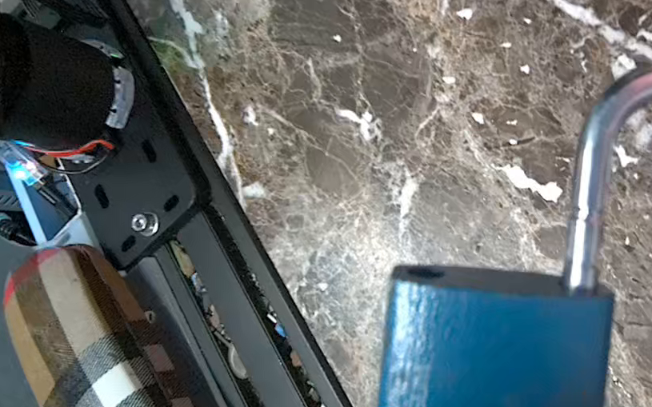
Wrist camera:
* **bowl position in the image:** Not in this picture.
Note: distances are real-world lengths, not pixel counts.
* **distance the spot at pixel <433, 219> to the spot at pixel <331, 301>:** 0.07 m.
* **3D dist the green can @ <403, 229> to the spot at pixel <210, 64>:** Not in view.
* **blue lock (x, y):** <492, 392>
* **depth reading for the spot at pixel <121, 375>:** 0.31 m.
